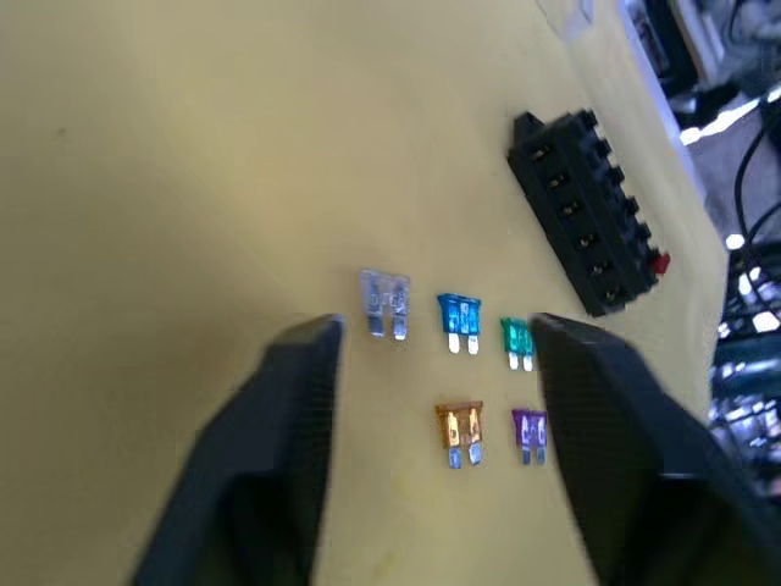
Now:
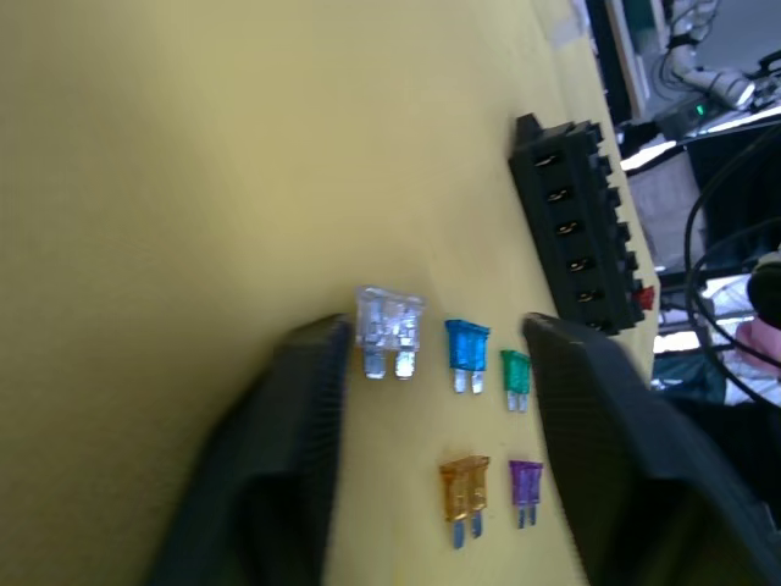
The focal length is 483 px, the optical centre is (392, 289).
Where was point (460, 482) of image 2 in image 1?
[453, 418]
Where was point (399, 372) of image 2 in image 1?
[396, 334]
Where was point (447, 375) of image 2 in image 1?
[441, 337]
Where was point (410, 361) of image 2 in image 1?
[405, 326]
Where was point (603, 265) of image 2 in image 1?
[607, 239]
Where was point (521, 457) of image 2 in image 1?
[522, 405]
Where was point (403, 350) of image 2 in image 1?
[398, 317]
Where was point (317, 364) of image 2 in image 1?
on the gripper
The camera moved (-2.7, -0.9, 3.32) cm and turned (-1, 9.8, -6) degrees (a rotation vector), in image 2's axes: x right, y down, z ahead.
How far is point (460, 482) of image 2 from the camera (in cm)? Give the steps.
Same point in image 1: (453, 418)
Lens distortion: small
Without the rotation = (453, 418) rotated by (1, -9.8, 6) degrees = (357, 410)
Shift in x = 357 - 460 = -103 px
Pixels from centre = 357 - 392 = -35 px
Depth = (focal length * move right - pixels from centre * move ahead) / shift = (483 * (-2.7) - (-35) * 3.32) / (-103) = (-1304.1 - (-116.2)) / (-103) = -1187.9 / (-103) = 11.5 cm
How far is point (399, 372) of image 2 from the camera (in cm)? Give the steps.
Same point in image 1: (396, 334)
Lens distortion: small
Without the rotation = (396, 334) rotated by (1, -9.8, 6) degrees = (309, 322)
Shift in x = 309 - 399 = -90 px
Pixels from centre = 309 - 392 = -83 px
Depth = (focal length * move right - pixels from centre * move ahead) / shift = (483 * (-2.7) - (-83) * 3.32) / (-90) = (-1304.1 - (-275.56)) / (-90) = -1028.54 / (-90) = 11.4 cm
